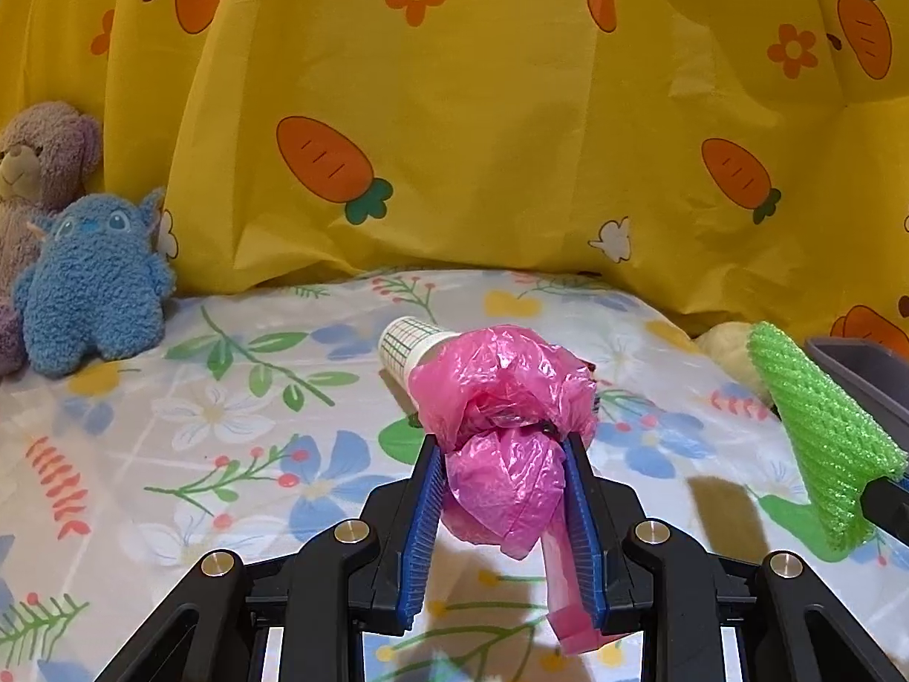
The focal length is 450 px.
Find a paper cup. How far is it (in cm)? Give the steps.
Position in the image: (406, 338)
Opposite edges: (388, 371), (428, 322)
Apparent size = sqrt((428 - 388)^2 + (371 - 322)^2) = 63 px
Physical size: about 4.7 cm
Depth = focal length * physical size / apparent size = 450 * 4.7 / 63 = 33.6 cm
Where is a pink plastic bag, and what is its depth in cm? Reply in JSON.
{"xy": [489, 391], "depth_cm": 10.5}
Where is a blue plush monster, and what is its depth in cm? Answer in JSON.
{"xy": [118, 278], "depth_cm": 31.7}
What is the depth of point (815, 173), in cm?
55.0
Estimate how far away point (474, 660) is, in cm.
16.6
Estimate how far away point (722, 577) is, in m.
0.06
